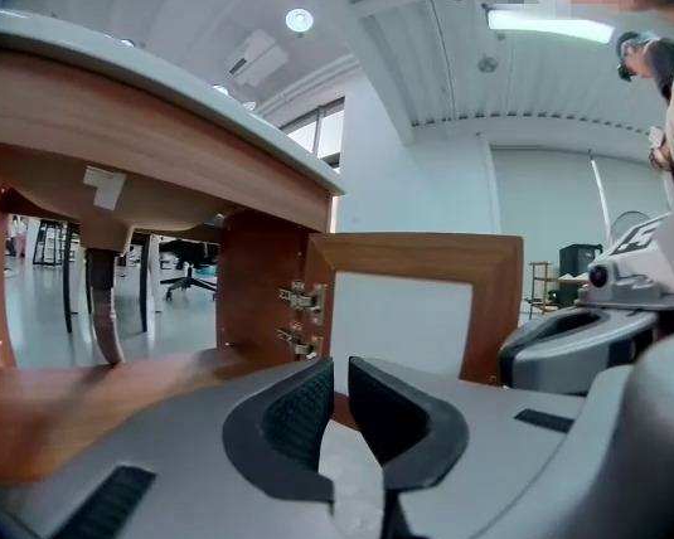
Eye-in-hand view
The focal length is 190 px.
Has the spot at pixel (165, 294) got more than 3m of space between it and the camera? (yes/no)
no
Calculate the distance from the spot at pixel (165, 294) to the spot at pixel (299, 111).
around 5.33m
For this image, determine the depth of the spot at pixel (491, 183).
around 1.93m
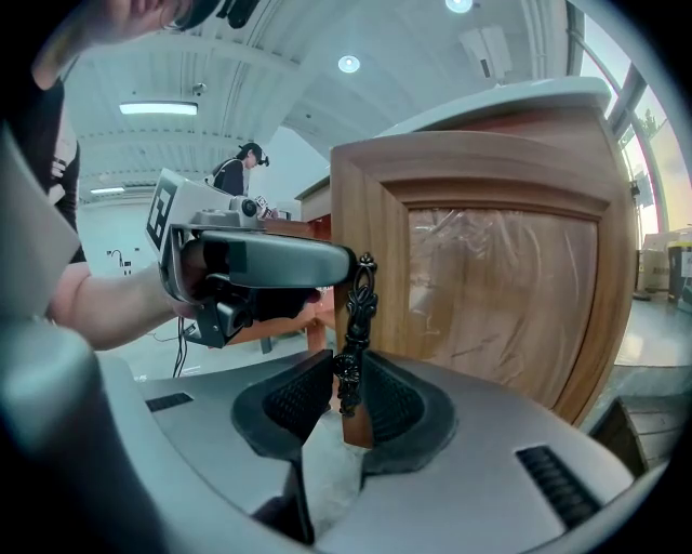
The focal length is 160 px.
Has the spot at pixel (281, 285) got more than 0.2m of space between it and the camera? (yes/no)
no
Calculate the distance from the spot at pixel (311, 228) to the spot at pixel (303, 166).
around 4.26m
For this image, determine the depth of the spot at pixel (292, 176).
around 3.46m
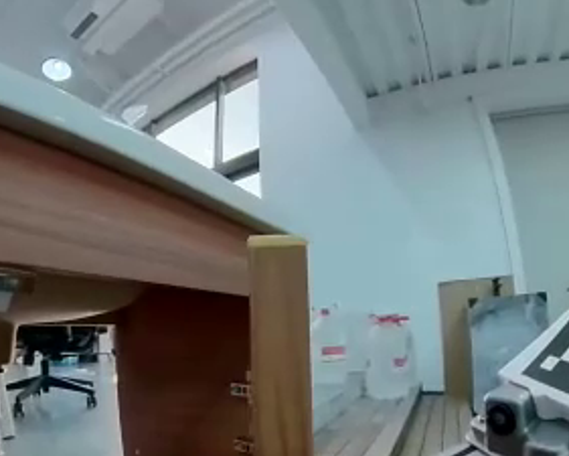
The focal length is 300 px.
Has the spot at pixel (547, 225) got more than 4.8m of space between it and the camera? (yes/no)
no
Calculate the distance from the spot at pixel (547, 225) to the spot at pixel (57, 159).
around 3.11m
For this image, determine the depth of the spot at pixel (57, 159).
around 0.16m
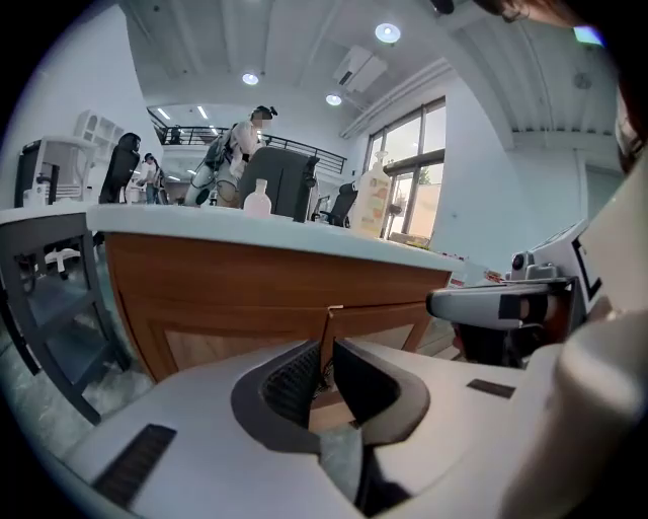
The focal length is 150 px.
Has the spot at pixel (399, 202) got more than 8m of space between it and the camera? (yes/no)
no
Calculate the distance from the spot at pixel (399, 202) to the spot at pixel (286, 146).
around 4.73m
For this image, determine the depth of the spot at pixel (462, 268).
around 0.26m
